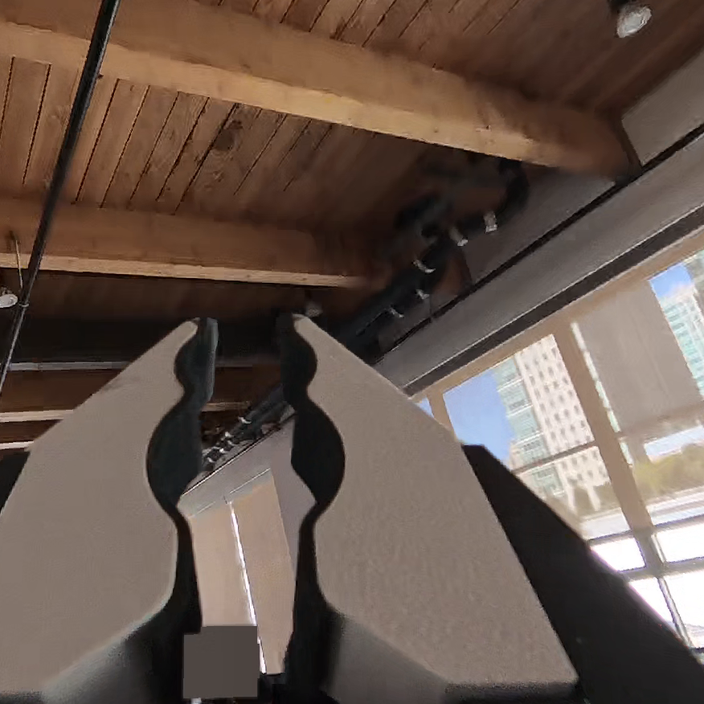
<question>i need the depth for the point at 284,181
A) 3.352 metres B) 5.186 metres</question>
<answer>A</answer>
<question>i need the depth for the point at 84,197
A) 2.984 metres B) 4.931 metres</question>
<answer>A</answer>
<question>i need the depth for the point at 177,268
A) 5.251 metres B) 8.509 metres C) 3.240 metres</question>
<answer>C</answer>
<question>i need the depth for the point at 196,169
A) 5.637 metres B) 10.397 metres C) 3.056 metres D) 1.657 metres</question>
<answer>C</answer>
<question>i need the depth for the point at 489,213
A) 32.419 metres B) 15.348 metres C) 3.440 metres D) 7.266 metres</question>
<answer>C</answer>
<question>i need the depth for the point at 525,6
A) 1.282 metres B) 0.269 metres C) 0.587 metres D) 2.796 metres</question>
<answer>D</answer>
